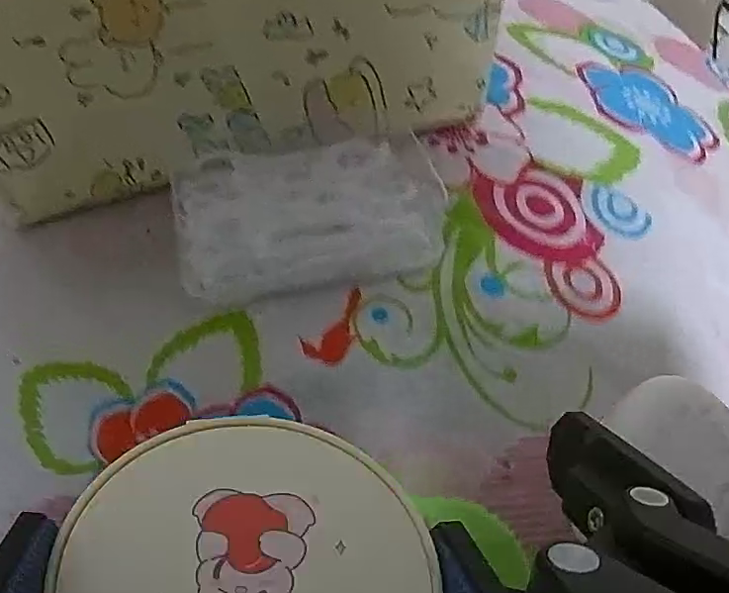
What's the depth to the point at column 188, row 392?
16.7 cm

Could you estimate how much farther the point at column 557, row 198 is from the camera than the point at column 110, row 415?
7.5 cm

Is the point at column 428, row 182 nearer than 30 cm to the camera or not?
yes

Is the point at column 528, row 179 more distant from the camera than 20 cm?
yes

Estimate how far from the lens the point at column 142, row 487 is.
10.6 cm

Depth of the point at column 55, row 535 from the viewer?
9.8 cm

